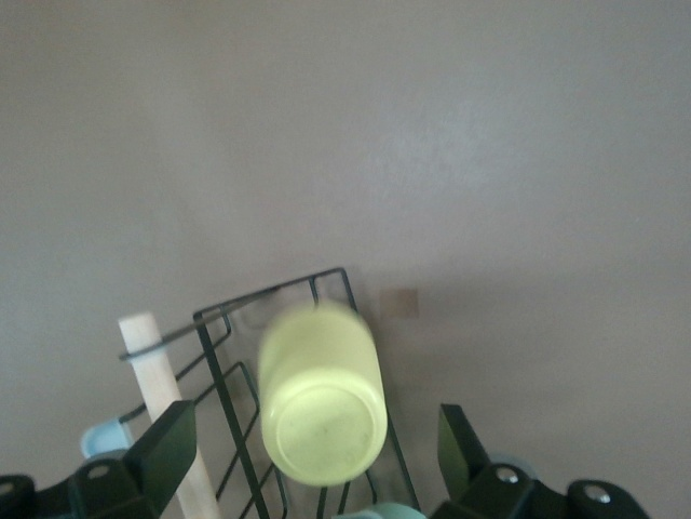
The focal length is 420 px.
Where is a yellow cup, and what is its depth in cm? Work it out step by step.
Location: (320, 377)
Edge pixels: (260, 401), (383, 387)
Size in pixels = √((383 − 260)² + (401 − 387)²) = 124 px
Real size ≈ 6.0 cm
Depth = focal length × real size ÷ size in pixels = 420 × 6.0 ÷ 124 = 20.3 cm
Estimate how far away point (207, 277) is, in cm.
35.2
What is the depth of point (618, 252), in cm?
30.7
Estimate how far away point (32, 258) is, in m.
0.373
